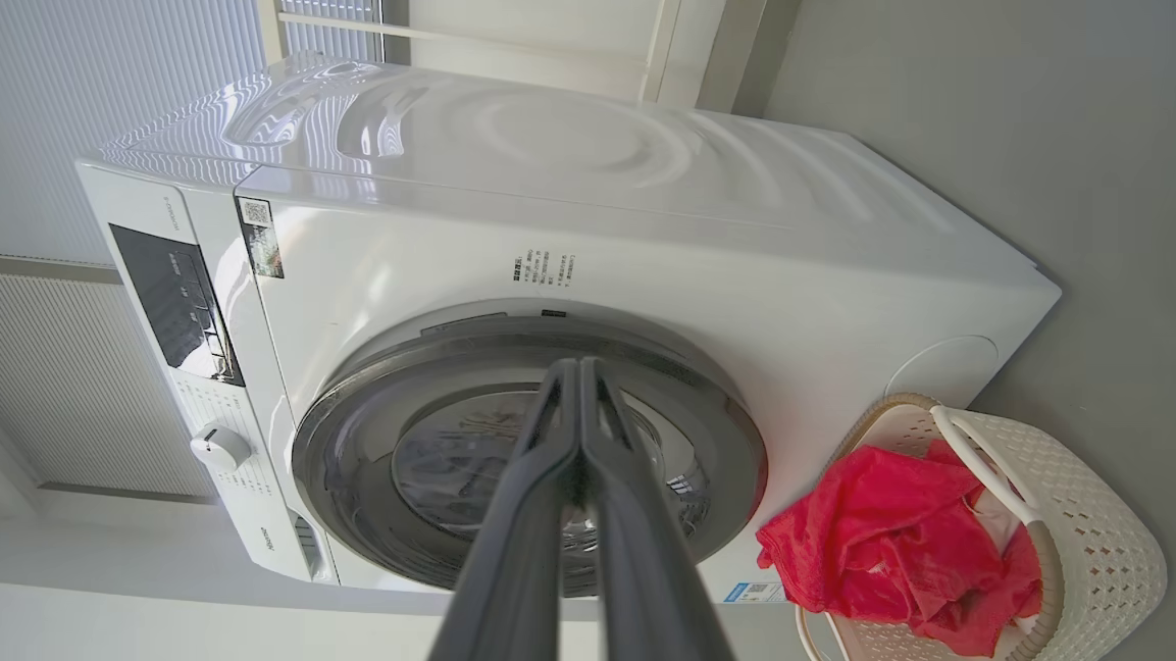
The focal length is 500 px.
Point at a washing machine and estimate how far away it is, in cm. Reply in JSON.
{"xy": [403, 231], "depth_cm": 38.1}
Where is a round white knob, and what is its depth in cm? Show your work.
Location: (221, 448)
Edge pixels: (200, 429), (238, 466)
Apparent span = √((238 - 200)² + (466 - 429)²) = 53 px
Real span ≈ 5.2 cm
Depth = focal length · real span / apparent span = 500 · 5.2 / 53 = 49.1 cm
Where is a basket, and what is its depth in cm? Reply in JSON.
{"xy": [1096, 547], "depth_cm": 31.8}
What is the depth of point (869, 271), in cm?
41.5
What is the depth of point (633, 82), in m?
1.228
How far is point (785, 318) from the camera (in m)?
0.433
